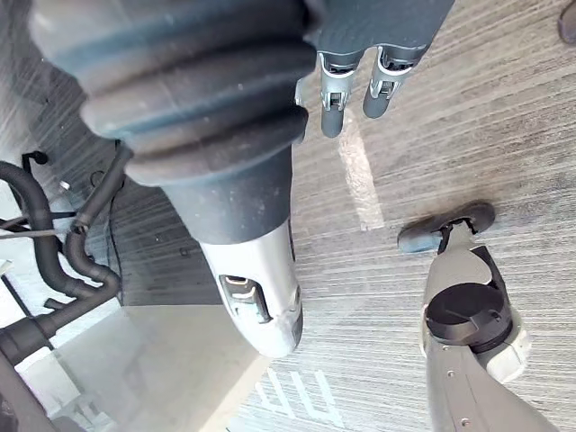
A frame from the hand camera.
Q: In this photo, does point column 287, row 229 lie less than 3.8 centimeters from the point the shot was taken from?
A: no
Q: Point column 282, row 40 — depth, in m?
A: 0.052 meters or so.
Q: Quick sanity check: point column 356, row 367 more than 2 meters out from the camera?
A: no
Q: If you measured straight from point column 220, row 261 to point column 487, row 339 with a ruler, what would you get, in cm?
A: Approximately 33.6 centimeters.
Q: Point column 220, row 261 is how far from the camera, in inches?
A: Close to 2.7 inches.
